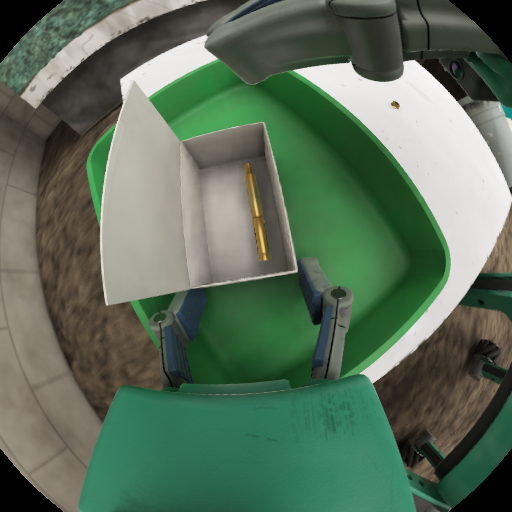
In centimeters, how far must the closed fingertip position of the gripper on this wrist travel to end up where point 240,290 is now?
2.3

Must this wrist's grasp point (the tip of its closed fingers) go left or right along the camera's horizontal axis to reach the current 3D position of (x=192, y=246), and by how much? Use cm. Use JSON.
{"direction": "left", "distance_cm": 3.5}

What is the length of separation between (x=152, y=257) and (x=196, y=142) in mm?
93

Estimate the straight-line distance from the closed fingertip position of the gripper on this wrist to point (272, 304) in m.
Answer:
0.029

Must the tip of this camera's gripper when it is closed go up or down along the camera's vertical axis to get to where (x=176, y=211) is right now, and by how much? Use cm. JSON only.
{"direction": "up", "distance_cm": 4.6}

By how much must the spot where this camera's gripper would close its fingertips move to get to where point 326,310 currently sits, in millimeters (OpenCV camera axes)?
(35, 2, -47)

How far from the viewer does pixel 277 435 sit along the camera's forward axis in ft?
0.086

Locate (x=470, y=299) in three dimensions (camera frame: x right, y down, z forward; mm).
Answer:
(334, 68, 159)

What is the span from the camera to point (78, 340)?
36.9 centimetres

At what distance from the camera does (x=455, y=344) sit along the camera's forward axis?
292mm

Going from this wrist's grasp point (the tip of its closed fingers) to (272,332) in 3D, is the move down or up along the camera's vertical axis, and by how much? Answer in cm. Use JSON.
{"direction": "down", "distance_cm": 3.8}

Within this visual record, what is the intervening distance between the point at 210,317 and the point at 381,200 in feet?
0.561

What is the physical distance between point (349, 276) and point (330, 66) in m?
0.284

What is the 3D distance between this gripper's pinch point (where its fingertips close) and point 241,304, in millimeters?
26

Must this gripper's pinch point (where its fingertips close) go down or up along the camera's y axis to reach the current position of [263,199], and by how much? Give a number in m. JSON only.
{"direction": "up", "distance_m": 0.065}

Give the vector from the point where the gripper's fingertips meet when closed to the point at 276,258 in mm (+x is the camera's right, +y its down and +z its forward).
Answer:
(19, -19, 17)

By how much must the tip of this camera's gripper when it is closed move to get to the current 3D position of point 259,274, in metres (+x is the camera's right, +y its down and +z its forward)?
(0.007, -0.008, 0.017)

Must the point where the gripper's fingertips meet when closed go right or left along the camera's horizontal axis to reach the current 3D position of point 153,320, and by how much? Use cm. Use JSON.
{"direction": "left", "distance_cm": 5.0}

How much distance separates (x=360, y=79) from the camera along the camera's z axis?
15.7 cm

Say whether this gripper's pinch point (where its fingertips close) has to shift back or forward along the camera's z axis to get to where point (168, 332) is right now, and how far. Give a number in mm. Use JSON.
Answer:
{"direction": "back", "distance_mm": 45}
